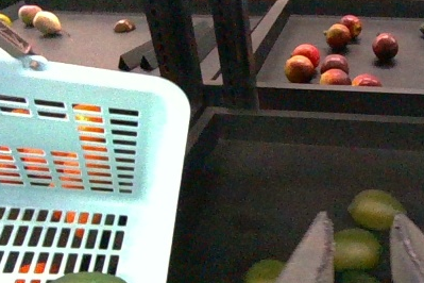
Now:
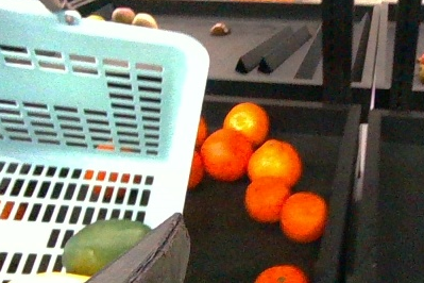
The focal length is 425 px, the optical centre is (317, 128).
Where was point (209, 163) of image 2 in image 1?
hidden
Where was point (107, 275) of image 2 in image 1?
on the gripper
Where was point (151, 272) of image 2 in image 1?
on the gripper
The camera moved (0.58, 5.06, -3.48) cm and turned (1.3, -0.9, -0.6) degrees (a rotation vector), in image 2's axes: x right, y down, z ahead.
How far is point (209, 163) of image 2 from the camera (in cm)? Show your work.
In image 1: hidden, so can't triangulate
Depth by eye: about 55.8 cm
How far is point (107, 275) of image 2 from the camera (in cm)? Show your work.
In image 1: it moves with the camera, so can't triangulate
Depth by eye: about 7.6 cm
